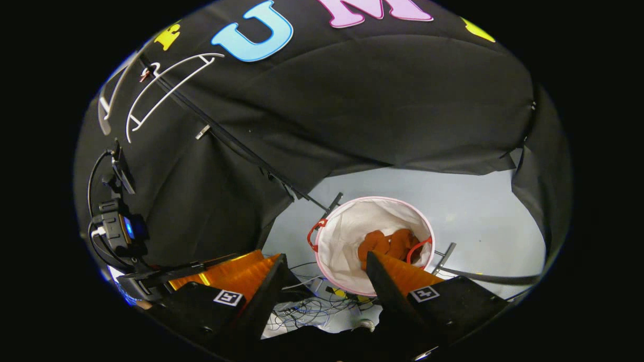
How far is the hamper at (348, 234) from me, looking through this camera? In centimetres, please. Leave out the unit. 66.7
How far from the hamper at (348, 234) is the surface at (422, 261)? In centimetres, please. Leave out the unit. 36.2
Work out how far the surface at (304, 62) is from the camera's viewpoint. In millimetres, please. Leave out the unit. 419
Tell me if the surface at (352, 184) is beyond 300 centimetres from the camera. no
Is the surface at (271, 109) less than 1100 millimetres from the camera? yes
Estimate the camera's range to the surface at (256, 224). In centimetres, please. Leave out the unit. 120.8
